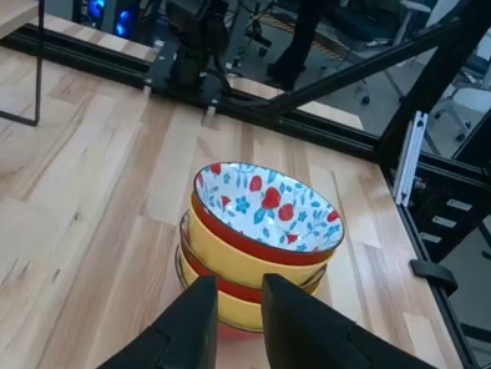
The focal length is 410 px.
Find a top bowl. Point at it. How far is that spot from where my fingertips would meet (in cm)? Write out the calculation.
Where the fingertips would meet: pixel (243, 295), depth ~ 11.0 cm
Top bowl: pixel (268, 215), depth ~ 36.1 cm
Ahead = object depth - fingertip depth = 36.1 - 11.0 = 25.1 cm
Right of the fingertips ~ 4.6 cm
Down from the fingertips ~ -2.8 cm
Total distance = sqrt(ahead**2 + right**2 + down**2) = sqrt(25.1**2 + 4.6**2 + (-2.8)**2) = 25.7 cm
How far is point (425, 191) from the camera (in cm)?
71.7
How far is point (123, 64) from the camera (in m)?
0.675
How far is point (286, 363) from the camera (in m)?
0.085
